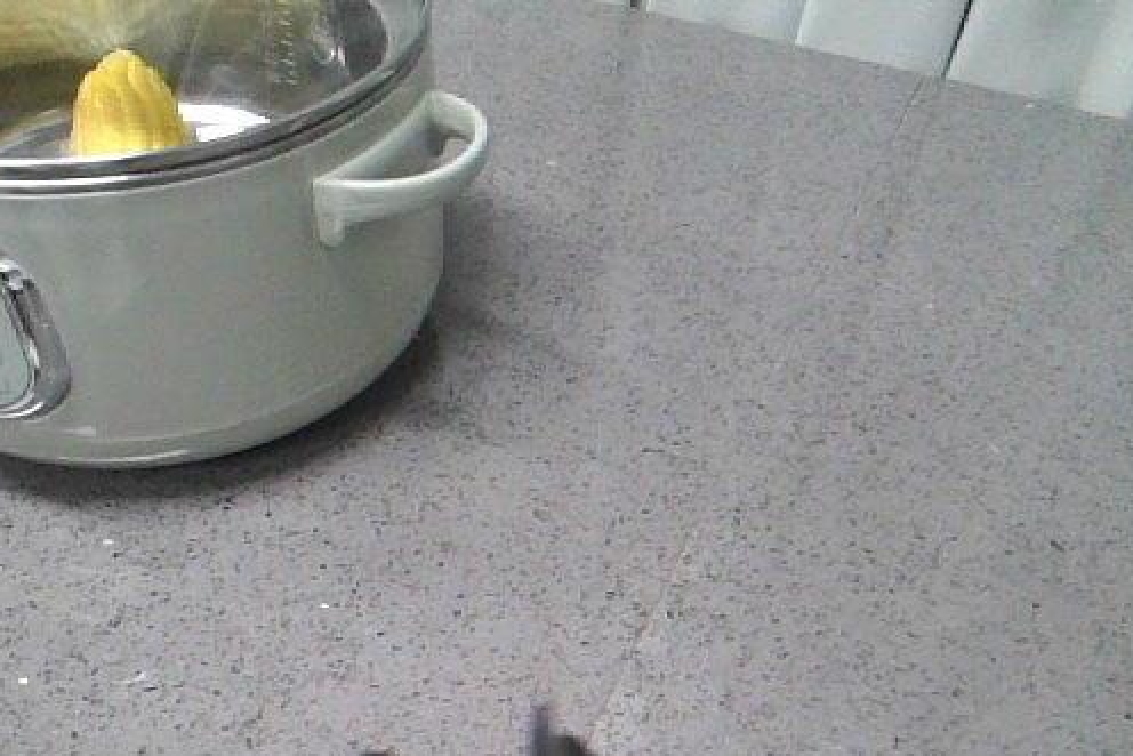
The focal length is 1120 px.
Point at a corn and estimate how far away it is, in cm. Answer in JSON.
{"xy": [124, 113], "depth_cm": 45.4}
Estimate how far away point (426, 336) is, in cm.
50.2
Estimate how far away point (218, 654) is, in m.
0.385
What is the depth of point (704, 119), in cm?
63.5
